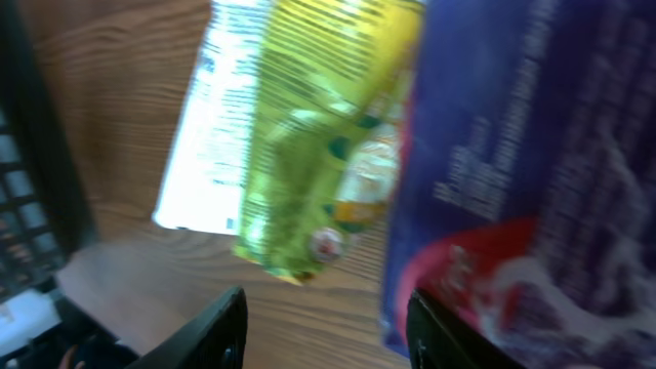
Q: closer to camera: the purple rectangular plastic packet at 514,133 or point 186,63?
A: purple rectangular plastic packet at 514,133
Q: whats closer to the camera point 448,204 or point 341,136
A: point 448,204
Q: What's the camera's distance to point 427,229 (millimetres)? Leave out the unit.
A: 85
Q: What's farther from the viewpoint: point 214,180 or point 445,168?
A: point 214,180
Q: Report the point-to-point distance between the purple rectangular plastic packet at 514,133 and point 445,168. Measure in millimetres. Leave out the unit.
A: 16
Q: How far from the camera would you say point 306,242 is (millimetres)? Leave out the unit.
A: 125
